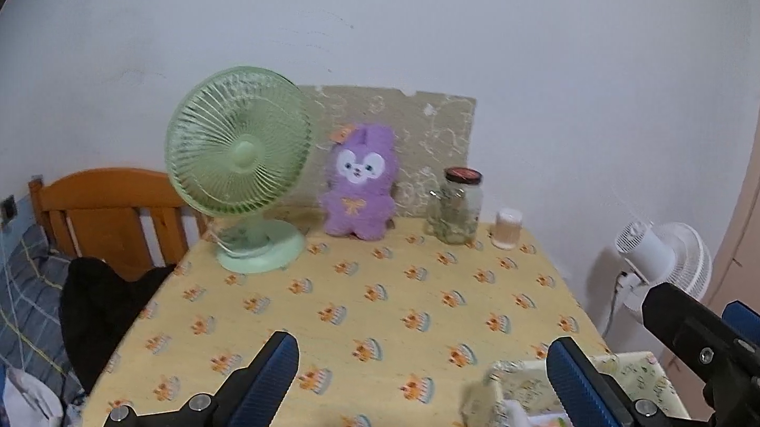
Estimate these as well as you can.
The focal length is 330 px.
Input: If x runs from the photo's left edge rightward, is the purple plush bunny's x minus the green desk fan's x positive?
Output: yes
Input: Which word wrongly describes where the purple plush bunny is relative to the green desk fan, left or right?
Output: left
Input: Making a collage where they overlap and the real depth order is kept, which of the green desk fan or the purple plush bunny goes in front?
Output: the green desk fan
